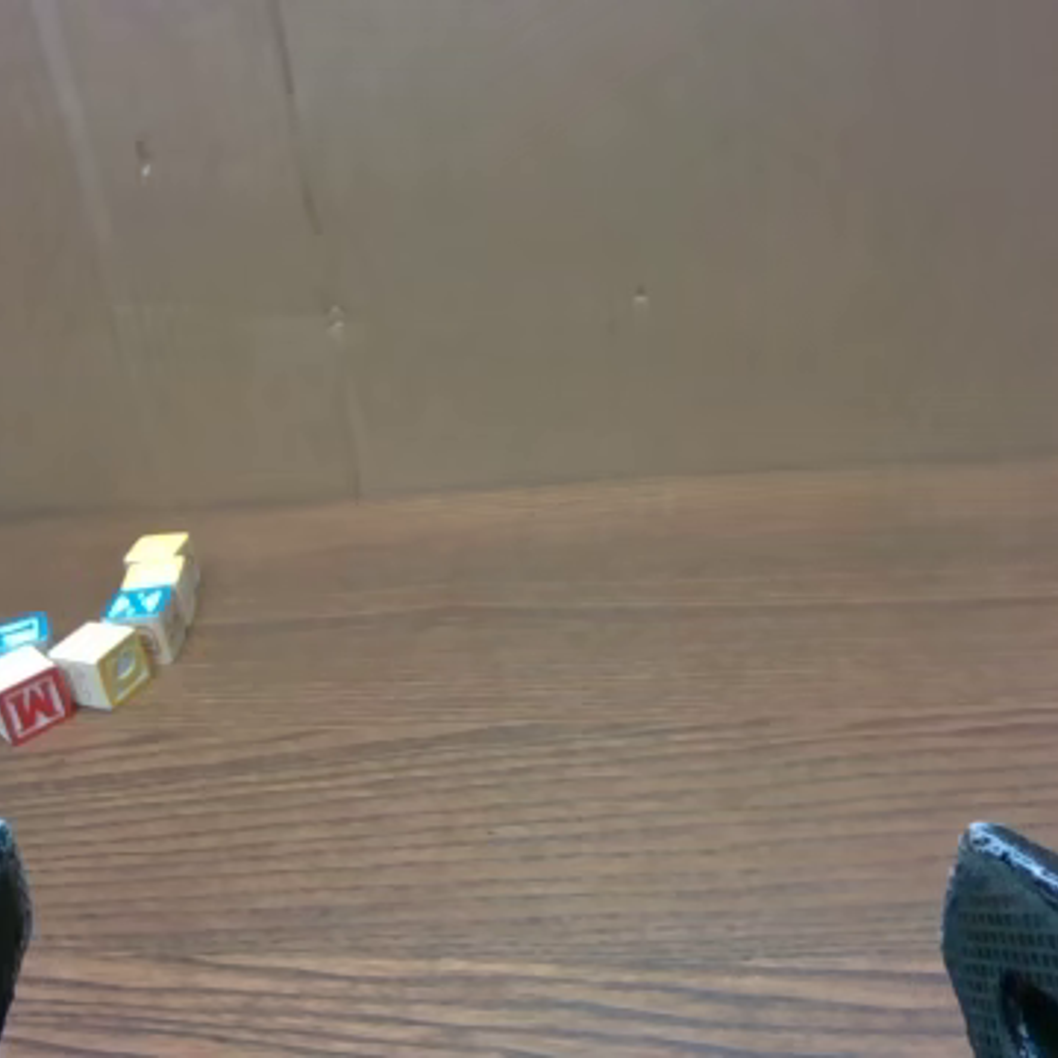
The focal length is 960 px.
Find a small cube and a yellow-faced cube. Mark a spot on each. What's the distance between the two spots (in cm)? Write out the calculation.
Small cube: pixel (98, 656), depth ≈ 44.6 cm
Yellow-faced cube: pixel (166, 545), depth ≈ 54.7 cm
Offset in the image plane ≈ 5.0 cm
Depth offset = 54.7 − 44.6 = 10.1 cm
Distance = √(offset in the image plane² + depth offset²) = √(5.0² + 10.1²) = 11.3 cm
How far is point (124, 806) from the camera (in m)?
0.393
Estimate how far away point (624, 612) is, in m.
0.481
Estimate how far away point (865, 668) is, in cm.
41.5
